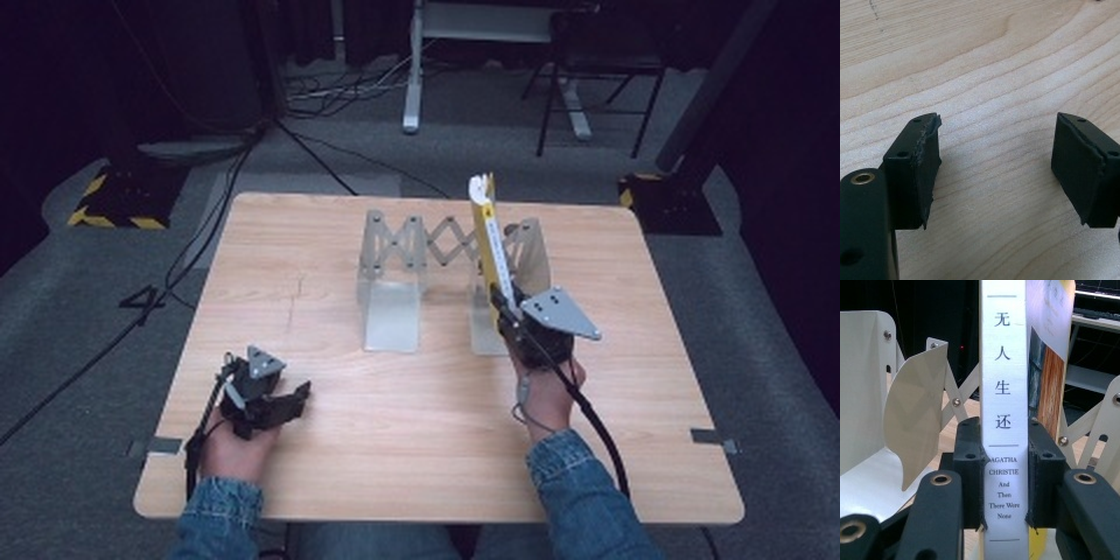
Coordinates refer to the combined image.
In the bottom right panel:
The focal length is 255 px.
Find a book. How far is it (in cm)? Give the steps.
Pixel: (1002, 397)
Edge pixels: (980, 420), (1027, 420)
Size in pixels = 1027 − 980 = 47 px
Actual size ≈ 1.5 cm
Depth = focal length × actual size / size in pixels = 255 × 1.5 / 47 = 8.1 cm
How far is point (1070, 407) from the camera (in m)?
2.065
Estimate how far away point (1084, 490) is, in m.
0.065
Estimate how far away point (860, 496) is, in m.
0.261
